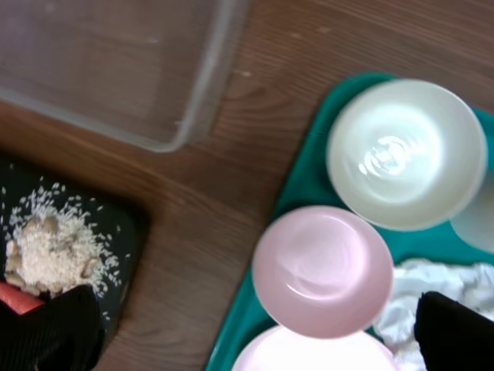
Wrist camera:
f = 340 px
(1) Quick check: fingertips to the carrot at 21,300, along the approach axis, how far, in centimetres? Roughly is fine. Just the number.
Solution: 21
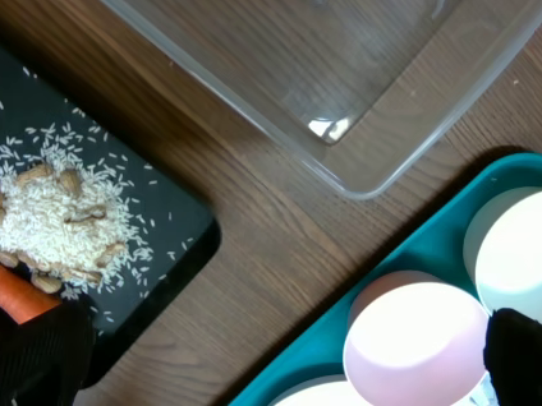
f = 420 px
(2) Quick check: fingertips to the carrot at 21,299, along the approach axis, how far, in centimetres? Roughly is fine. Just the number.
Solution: 17
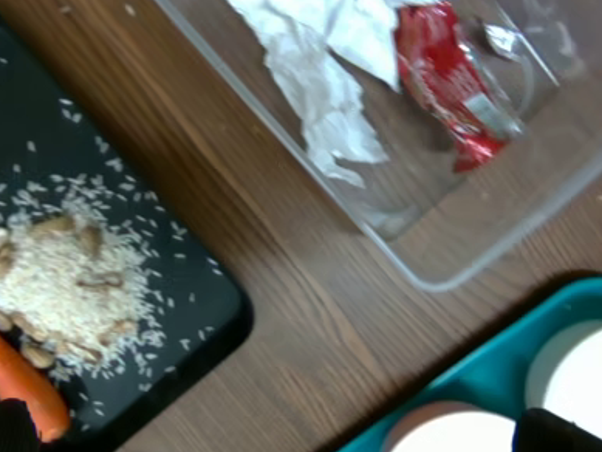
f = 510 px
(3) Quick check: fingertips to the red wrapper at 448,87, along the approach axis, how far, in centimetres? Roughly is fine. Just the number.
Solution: 26
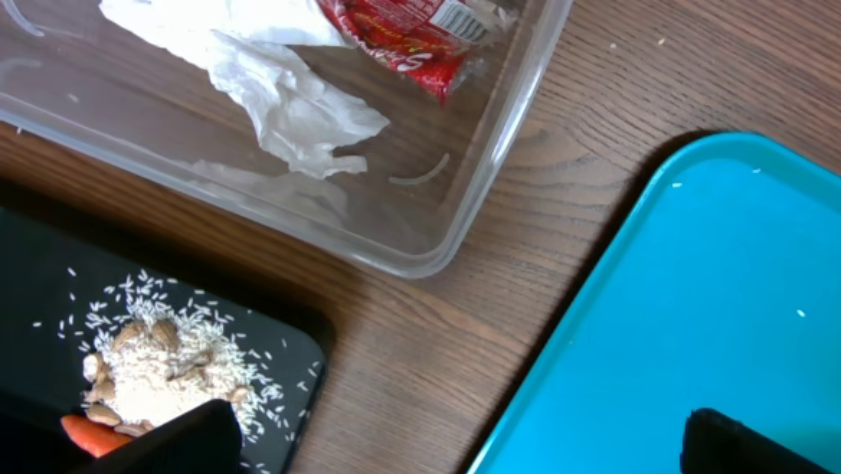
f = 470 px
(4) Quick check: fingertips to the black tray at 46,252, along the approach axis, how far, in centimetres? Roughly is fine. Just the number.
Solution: 20
